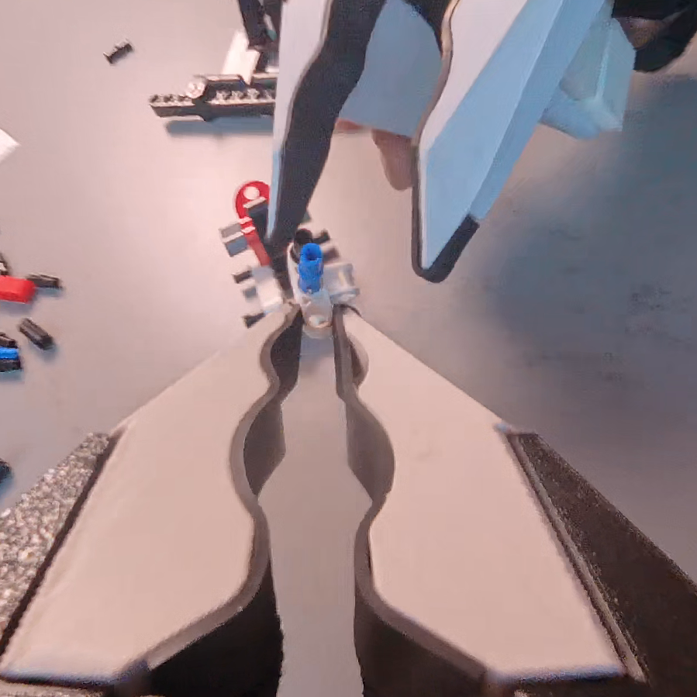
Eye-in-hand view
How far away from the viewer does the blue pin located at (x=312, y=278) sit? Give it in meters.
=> 0.141 m.
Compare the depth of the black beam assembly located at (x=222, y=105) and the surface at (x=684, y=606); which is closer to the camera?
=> The surface at (x=684, y=606).
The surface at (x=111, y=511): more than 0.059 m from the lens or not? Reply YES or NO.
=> YES.
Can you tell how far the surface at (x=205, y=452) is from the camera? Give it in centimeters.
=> 9.2 cm.
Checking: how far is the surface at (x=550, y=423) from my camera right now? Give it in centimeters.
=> 18.5 cm.
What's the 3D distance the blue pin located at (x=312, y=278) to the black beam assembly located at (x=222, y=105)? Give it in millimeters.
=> 181 mm.
